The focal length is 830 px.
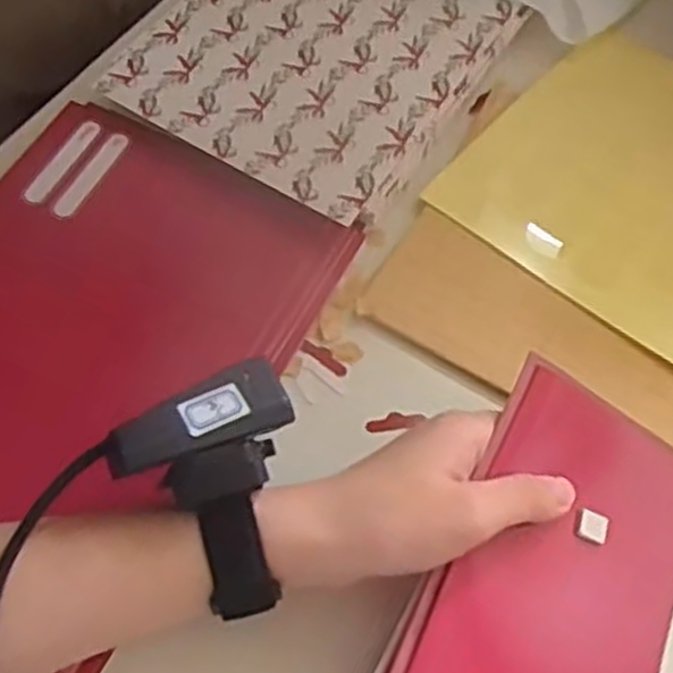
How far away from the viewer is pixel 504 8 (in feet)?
1.71

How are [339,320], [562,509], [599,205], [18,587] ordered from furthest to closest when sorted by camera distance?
[599,205] → [339,320] → [562,509] → [18,587]

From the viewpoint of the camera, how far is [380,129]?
18.27 inches

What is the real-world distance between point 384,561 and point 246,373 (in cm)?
8.5

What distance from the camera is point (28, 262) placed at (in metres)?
0.42

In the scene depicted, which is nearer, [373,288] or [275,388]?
[275,388]

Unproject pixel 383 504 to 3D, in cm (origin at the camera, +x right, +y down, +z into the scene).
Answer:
(1.6, 6.0, 31.8)

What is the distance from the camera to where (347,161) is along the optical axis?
0.45 metres

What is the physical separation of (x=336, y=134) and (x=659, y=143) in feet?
0.65

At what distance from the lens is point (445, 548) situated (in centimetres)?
32.0

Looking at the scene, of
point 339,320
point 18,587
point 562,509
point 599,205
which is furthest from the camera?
point 599,205

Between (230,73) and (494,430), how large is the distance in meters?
0.26

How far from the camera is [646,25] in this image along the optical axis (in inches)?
22.22

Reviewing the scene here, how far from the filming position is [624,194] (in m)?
0.49

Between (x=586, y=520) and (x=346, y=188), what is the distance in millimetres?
194

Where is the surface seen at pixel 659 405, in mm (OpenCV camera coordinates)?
(151, 31, 427)

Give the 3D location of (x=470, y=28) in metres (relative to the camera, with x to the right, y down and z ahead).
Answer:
(0.081, -0.189, 0.511)

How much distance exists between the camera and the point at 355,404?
0.42 m

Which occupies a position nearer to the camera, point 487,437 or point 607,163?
point 487,437

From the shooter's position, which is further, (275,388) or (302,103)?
(302,103)

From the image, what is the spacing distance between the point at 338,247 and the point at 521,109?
157 millimetres

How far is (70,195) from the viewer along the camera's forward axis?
44.5cm

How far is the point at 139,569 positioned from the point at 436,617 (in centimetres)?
11.1
